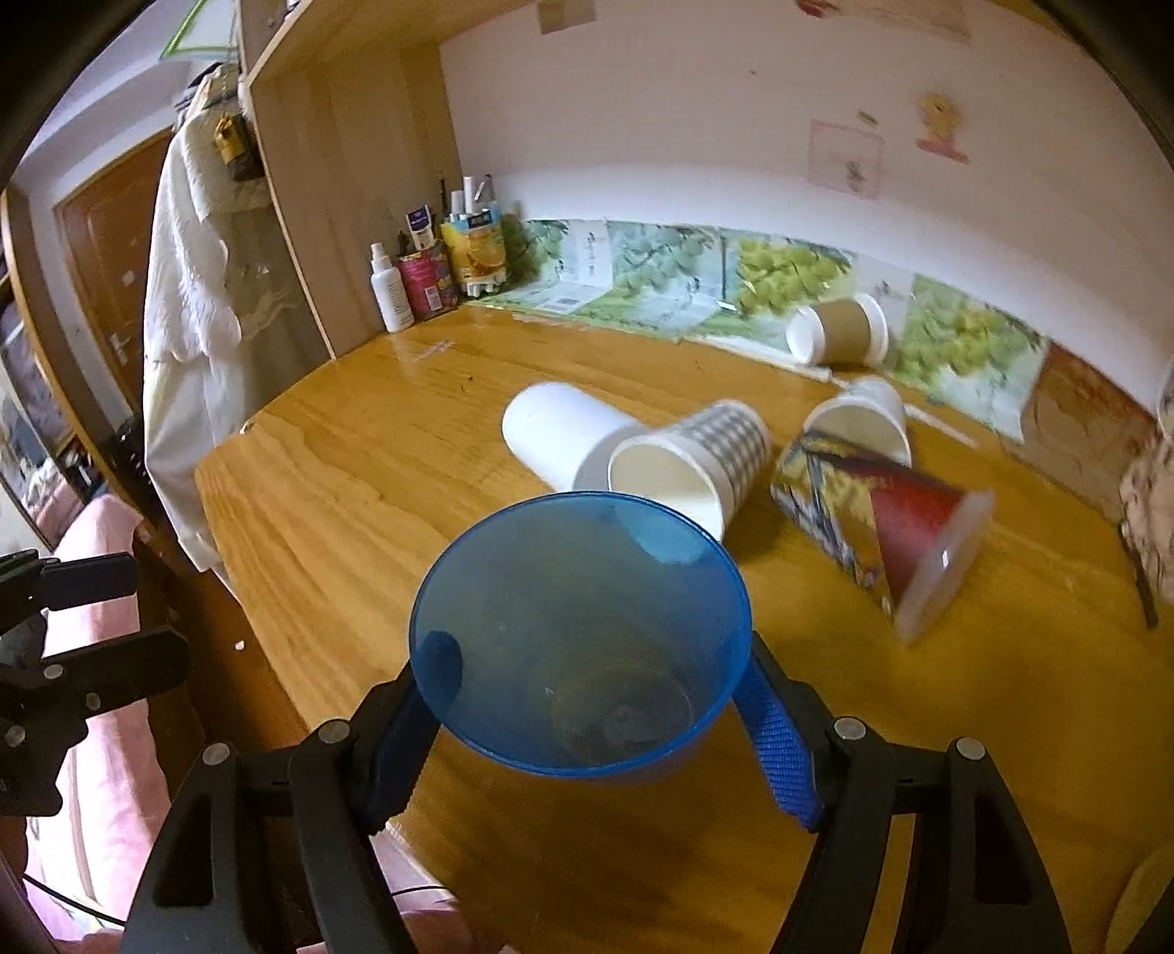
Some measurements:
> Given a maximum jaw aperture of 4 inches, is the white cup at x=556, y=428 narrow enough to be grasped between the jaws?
Yes
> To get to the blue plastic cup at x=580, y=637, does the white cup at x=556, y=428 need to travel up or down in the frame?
Down
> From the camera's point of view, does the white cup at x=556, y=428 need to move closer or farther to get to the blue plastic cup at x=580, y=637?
Closer
